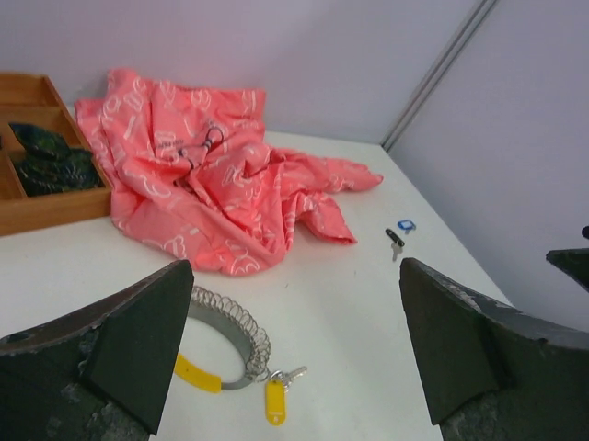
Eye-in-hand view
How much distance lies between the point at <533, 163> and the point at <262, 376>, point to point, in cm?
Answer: 70.8 cm.
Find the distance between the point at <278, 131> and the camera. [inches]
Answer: 33.8 in.
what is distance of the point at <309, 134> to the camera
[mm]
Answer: 901 mm.
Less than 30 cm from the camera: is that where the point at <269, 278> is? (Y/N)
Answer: N.
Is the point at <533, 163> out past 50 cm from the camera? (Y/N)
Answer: Y.
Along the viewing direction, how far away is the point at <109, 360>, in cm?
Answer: 8.4 cm.
